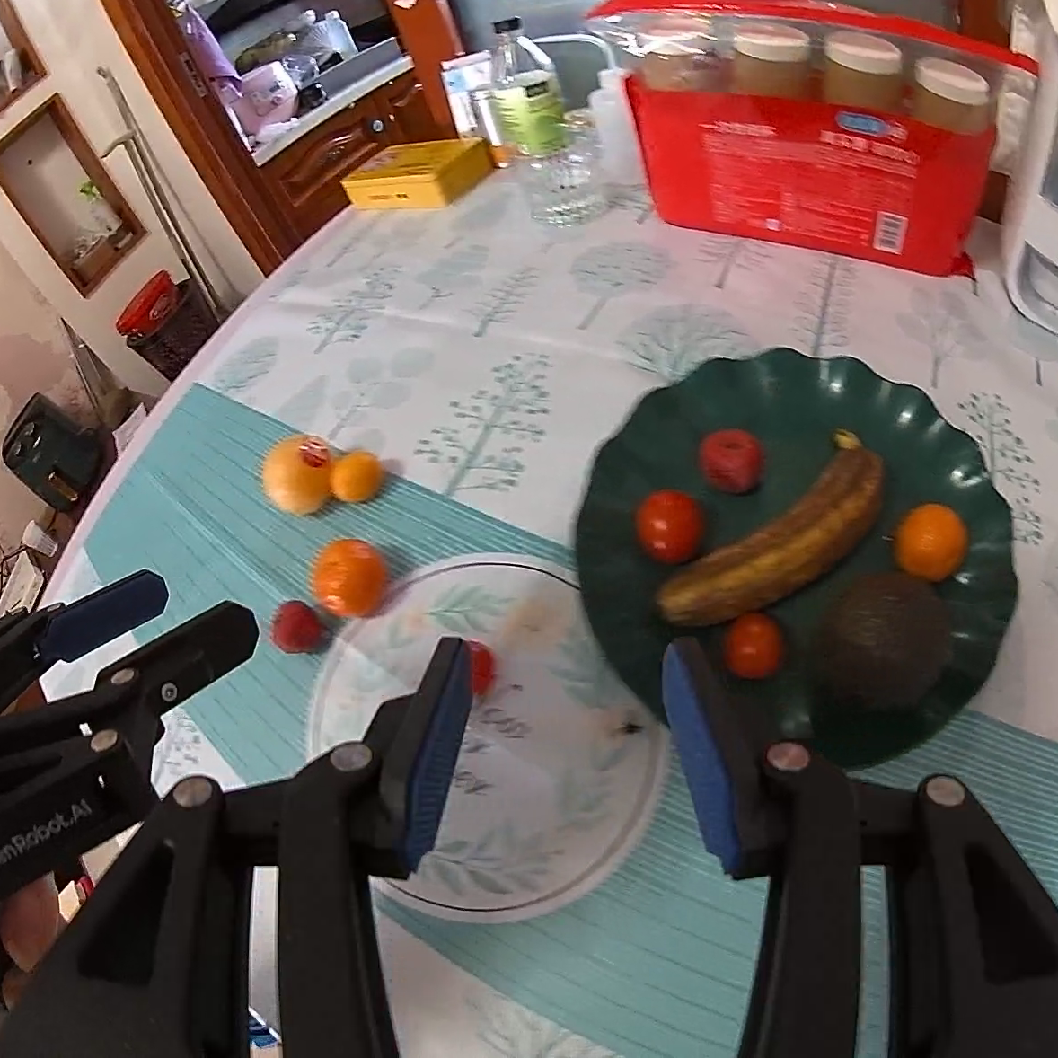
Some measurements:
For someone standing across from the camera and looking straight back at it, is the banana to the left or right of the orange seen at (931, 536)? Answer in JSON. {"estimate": "right"}
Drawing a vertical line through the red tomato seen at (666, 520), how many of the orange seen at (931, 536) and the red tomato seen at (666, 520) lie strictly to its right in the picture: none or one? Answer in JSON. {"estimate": "one"}
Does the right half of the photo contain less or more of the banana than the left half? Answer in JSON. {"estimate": "more"}
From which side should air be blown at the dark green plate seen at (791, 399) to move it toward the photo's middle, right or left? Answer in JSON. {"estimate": "right"}
